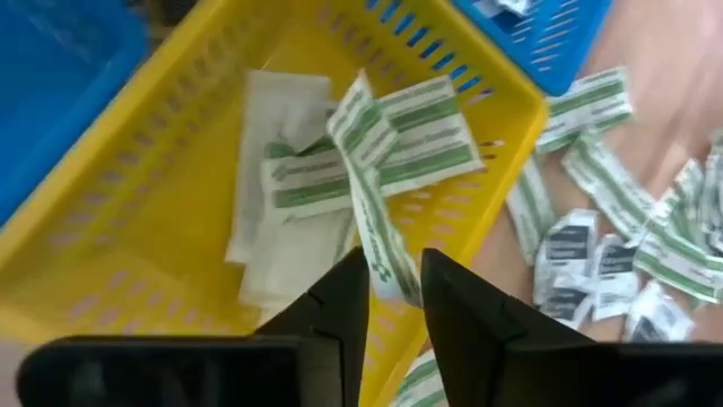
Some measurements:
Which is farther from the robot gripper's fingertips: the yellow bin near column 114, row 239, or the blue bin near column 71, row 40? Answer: the blue bin
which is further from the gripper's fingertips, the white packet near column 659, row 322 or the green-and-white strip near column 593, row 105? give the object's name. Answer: the white packet
